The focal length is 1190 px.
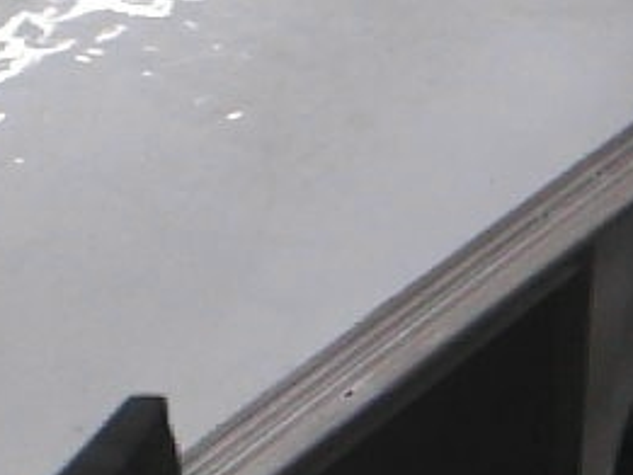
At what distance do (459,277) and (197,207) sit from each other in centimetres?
7.1

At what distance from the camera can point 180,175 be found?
274 mm

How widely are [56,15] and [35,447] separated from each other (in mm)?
94

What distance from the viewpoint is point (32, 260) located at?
10.43 inches

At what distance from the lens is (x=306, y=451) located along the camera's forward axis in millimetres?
293

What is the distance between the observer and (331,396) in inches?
11.57

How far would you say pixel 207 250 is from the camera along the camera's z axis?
280mm

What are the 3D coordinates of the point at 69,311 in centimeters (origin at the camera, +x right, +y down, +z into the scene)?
(-5.4, 1.6, 27.0)

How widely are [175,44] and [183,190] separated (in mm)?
33

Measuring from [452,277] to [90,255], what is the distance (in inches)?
3.58

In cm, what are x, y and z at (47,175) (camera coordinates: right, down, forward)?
(-5.8, -1.4, 26.3)

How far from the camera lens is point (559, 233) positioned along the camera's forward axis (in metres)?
0.310

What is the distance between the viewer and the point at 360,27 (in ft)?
0.932

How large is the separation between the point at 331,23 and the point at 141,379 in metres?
0.093

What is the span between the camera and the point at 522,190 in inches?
12.11

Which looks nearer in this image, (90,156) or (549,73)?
(90,156)

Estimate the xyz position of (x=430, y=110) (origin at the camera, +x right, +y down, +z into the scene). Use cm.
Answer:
(2.8, -3.2, 29.5)

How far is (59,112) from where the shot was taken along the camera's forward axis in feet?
0.859

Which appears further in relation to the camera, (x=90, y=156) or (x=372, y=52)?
(x=372, y=52)

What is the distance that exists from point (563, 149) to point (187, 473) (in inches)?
4.90

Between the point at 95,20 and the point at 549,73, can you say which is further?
the point at 549,73
